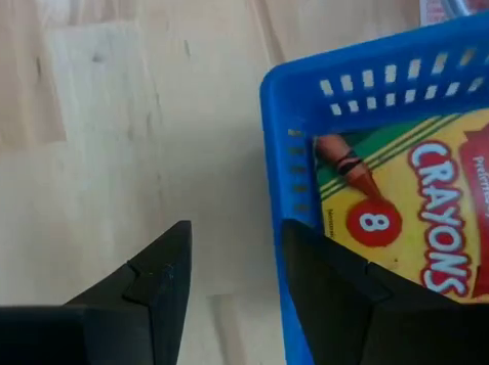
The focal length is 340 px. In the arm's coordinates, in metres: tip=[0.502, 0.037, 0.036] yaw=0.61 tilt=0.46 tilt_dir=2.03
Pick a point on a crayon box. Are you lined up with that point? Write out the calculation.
Crayon box: at (428, 230)
Going straight down, the gripper lands at: (230, 233)
Offset right in the image ≈ 0.061 m
Offset up in the image ≈ 0.003 m
Image right, in the arm's axes = (cos(yaw), sin(yaw)) = (cos(0.61), sin(0.61)) = (0.820, 0.573)
Image up, in the arm's axes = (-sin(yaw), cos(yaw)) = (-0.573, 0.820)
Move = offset right × image right + offset up × image up = 0.061 × (0.820, 0.573) + 0.003 × (-0.573, 0.820) = (0.048, 0.037) m
New position = tip + move = (0.502, 0.037) + (0.048, 0.037) = (0.550, 0.074) m
Length of the move = √(0.048² + 0.037²) = 0.061 m
Lined up (within 0.02 m)? 0.061 ≥ 0.02, so no
